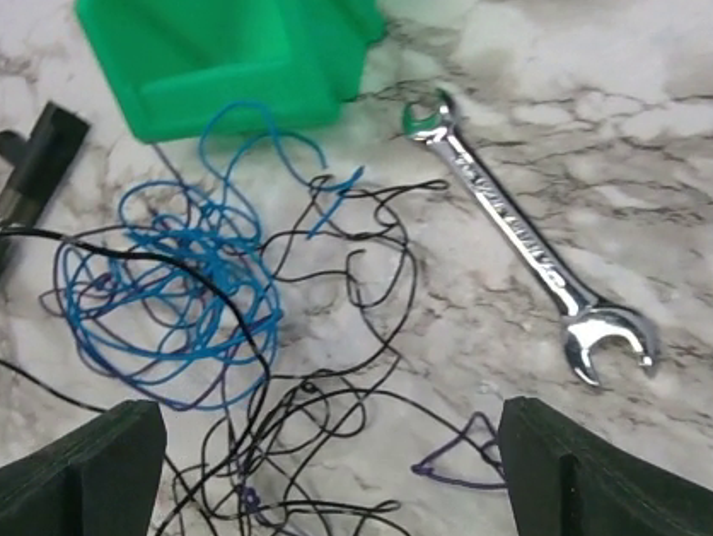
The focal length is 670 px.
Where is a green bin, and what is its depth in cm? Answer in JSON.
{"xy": [207, 11], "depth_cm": 35.4}
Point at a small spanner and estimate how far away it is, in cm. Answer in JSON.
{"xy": [594, 321], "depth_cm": 22.8}
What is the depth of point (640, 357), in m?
0.22
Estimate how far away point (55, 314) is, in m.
0.38
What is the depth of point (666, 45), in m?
0.24
